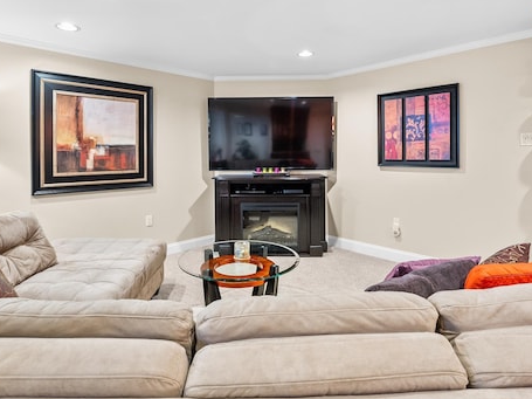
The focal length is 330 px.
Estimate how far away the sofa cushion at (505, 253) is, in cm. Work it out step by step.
Edge pixels: (481, 262), (529, 260)
True size: about 21.6 cm
Size in the image = sqrt((529 - 481)^2 + (262 - 260)^2) = 48 px
Depth = focal length * true size / size in the image = 330 * 21.6 / 48 = 148.5 cm
